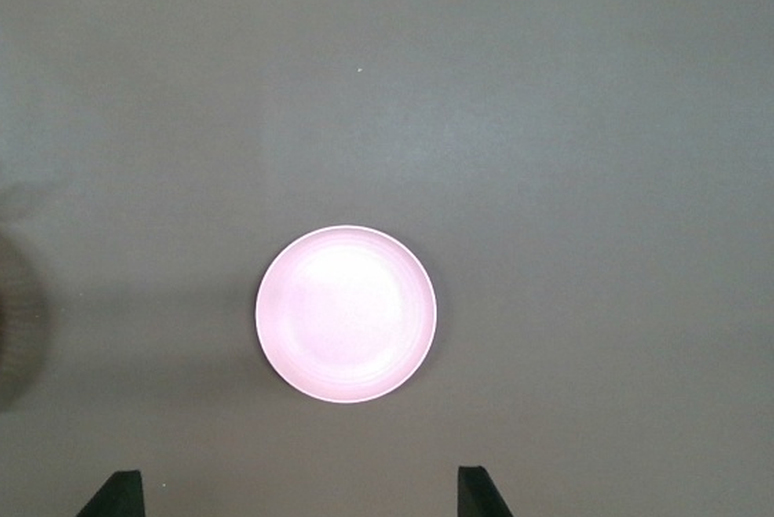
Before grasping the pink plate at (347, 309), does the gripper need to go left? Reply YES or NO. NO
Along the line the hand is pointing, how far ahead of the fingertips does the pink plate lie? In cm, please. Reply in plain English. Approx. 43.3 centimeters.
